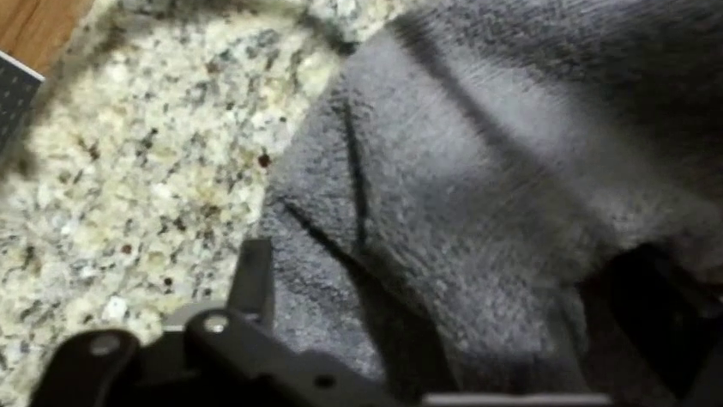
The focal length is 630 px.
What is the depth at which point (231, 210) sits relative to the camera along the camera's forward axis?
240mm

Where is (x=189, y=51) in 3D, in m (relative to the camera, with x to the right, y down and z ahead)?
(-0.065, -0.057, 0.233)

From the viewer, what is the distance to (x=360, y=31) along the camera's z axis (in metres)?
0.24

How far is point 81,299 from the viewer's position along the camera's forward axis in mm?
241

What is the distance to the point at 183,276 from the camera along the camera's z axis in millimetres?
242

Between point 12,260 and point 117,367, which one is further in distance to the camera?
point 12,260

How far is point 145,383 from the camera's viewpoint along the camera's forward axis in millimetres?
106

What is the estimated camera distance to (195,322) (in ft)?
0.37

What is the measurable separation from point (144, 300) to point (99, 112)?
74 mm

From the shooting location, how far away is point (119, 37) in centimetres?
23.0

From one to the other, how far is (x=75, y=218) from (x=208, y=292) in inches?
2.29

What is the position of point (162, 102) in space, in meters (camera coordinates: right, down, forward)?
(-0.075, -0.038, 0.234)

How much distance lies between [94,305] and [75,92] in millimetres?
82

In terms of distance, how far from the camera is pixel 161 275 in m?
0.24

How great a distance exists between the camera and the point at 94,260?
0.785ft

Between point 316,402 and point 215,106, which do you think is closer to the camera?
point 316,402

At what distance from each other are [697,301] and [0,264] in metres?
0.23

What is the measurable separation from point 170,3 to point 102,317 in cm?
12.3

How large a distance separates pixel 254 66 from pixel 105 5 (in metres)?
0.06

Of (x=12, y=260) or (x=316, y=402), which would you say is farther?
(x=12, y=260)

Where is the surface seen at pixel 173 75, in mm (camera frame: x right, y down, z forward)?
(-71, -48, 233)
